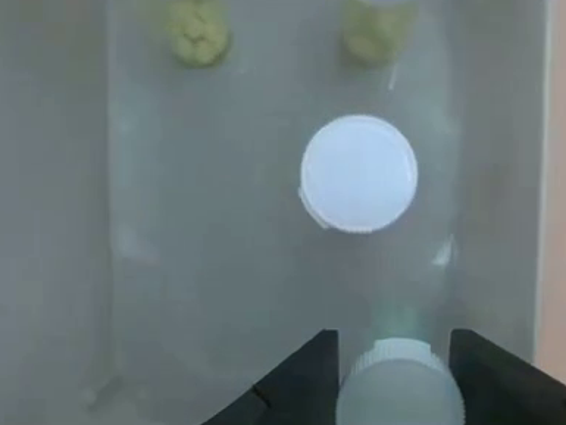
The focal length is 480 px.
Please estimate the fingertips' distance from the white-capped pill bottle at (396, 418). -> My estimate: 2.1 cm.
